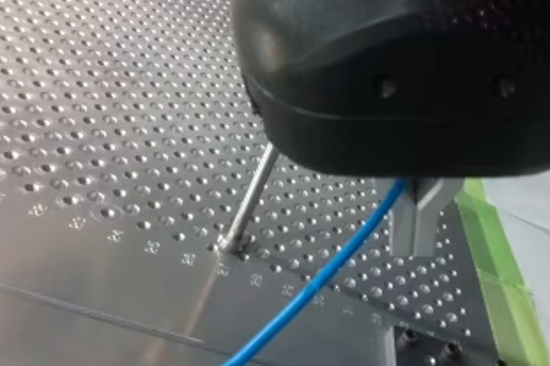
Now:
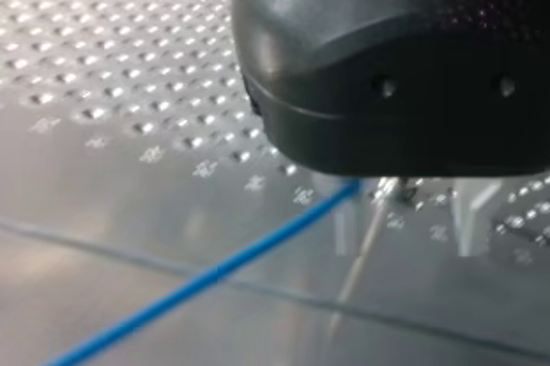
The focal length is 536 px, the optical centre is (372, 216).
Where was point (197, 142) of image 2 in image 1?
[76, 199]
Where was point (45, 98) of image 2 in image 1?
out of view
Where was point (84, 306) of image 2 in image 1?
out of view
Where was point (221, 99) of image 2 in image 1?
[104, 161]
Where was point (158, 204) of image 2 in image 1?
[37, 251]
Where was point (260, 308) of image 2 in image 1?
[101, 332]
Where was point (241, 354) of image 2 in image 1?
[80, 363]
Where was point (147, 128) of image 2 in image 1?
[37, 186]
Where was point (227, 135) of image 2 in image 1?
[102, 194]
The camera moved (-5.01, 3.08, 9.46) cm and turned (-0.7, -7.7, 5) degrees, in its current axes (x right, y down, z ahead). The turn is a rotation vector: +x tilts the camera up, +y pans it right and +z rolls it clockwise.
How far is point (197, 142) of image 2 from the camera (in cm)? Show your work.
Same point in image 1: (76, 199)
Lens distortion: small
With the camera's turn undone = (76, 199) rotated by (0.7, 7.7, -5) degrees = (163, 215)
Shift in y = 215 - 142 = 73 px
Pixels from centre = 215 - 216 = -1 px
Depth = (focal length * move down - pixels from centre * move ahead) / shift = (536 * 3.08 - (-1) * 9.46) / 73 = (1650.88 - (-9.46)) / 73 = 1660.34 / 73 = 22.7 cm
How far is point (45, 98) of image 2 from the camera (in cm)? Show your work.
Same point in image 1: out of view, so can't triangulate
Depth ~ 21.6 cm
